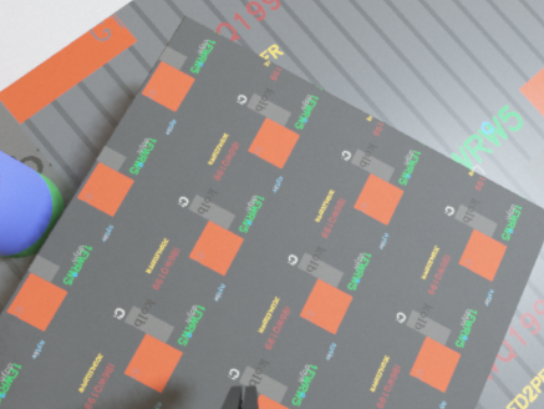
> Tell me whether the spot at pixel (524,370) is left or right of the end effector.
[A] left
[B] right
[B]
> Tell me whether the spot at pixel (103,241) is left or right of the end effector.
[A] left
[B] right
[A]
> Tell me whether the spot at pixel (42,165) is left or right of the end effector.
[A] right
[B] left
[B]
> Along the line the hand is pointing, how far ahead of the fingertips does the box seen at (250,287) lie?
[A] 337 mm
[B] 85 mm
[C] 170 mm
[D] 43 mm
[D]
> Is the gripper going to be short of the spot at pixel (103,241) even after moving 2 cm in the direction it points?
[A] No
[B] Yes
[B]
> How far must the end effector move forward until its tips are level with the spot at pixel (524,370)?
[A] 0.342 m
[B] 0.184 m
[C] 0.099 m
[C]
